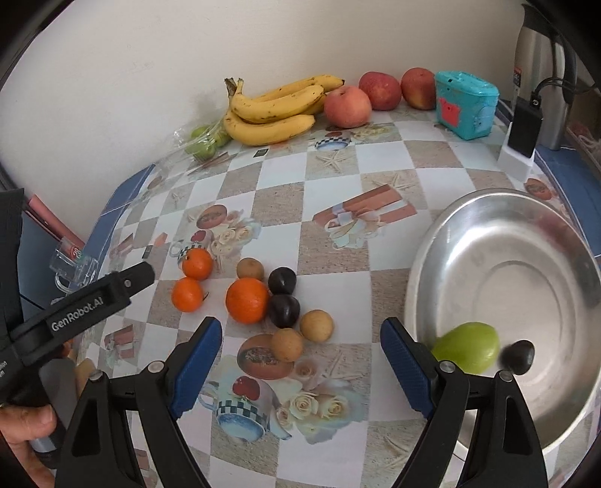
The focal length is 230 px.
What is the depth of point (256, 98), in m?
0.334
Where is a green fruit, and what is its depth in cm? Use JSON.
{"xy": [472, 344], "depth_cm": 11.0}
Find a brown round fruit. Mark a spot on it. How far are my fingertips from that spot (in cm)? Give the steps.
Where the fingertips would meet: at (301, 321), depth ≈ 12.9 cm
Brown round fruit: at (249, 268), depth ≈ 21.0 cm
Ahead = object depth - fingertip depth = 21.0 - 12.9 = 8.1 cm
Right of the fingertips ≈ -4.7 cm
Down from the fingertips ≈ -2.7 cm
Total distance = sqrt(ahead^2 + right^2 + down^2) = sqrt(8.1^2 + (-4.7)^2 + (-2.7)^2) = 9.7 cm
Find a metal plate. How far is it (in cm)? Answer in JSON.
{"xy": [470, 265], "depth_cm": 16.2}
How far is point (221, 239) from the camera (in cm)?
27.2
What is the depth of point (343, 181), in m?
0.254
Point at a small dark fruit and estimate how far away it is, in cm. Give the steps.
Position in the image: (282, 278)
Edges: (268, 280), (296, 280)
Size in the image = 296 - 268 = 28 px
Actual size ≈ 2.5 cm
Depth = focal length * actual size / size in the image = 230 * 2.5 / 28 = 20.5 cm
